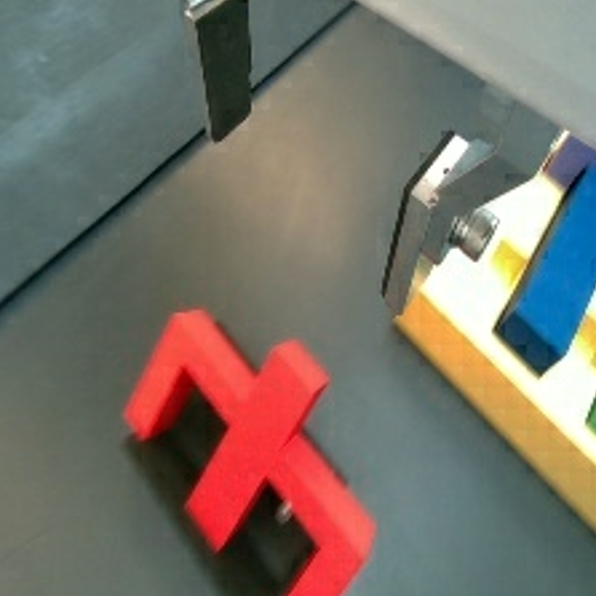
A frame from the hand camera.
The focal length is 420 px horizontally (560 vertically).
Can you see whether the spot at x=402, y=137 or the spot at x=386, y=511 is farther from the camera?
the spot at x=402, y=137
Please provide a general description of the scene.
Two gripper fingers extend into the view above a flat surface. A red piece made of connected bars lies in the lower part of the view, and a thick yellow board holding coloured pieces, including a blue one, is partly visible at the right.
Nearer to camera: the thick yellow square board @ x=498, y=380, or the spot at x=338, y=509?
the spot at x=338, y=509
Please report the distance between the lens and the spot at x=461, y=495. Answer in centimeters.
31 cm
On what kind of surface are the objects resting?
A smooth, dark grey surface.
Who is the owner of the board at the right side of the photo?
The owner of the board cannot be determined from the photo.
